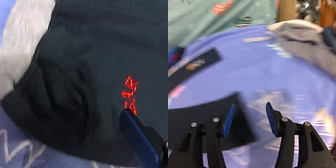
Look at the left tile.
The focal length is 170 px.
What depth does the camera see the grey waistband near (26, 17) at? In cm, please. 14.8 cm
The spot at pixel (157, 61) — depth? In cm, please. 18.6 cm
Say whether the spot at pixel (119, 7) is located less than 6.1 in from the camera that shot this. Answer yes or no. No
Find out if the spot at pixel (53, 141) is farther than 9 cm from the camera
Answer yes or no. Yes
